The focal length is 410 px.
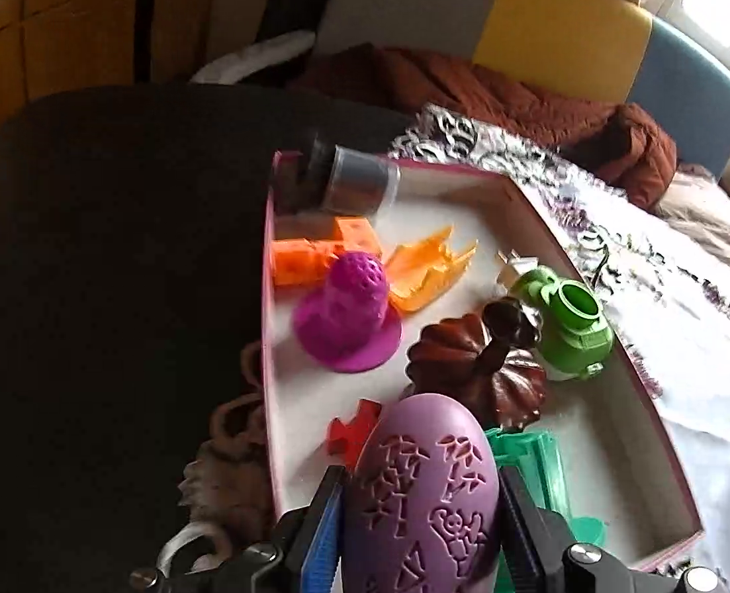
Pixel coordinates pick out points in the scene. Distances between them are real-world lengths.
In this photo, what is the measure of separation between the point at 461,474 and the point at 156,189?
11.91 inches

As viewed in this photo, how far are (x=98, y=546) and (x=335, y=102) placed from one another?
47.6 cm

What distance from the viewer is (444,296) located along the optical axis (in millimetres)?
238

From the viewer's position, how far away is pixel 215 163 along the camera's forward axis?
31.9 centimetres

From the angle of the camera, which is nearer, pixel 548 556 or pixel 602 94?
pixel 548 556

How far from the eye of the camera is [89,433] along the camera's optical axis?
0.496ft

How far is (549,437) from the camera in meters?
0.117

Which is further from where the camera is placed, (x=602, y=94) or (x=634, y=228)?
(x=602, y=94)

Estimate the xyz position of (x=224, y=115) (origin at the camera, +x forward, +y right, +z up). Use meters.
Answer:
(0.395, -0.156, 0.200)

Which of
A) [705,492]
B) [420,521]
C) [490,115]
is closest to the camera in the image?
[420,521]

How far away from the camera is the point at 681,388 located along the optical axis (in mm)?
229

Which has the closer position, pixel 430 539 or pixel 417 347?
pixel 430 539

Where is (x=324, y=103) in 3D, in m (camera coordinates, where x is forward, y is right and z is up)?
(0.446, -0.053, 0.231)

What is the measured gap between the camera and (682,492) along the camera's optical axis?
138mm

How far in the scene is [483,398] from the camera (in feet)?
0.502

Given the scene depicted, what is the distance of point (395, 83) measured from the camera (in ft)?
2.175

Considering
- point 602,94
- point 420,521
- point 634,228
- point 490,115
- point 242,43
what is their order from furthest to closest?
point 242,43 → point 602,94 → point 490,115 → point 634,228 → point 420,521

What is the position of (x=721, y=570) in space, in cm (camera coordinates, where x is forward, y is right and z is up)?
(12.8, 21.0, -15.5)

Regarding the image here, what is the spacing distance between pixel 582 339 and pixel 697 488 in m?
0.135

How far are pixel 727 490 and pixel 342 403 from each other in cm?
27.0

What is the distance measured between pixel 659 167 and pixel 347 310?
2.441ft

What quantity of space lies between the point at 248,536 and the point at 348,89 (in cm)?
75.8

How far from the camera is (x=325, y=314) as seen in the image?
19.2cm
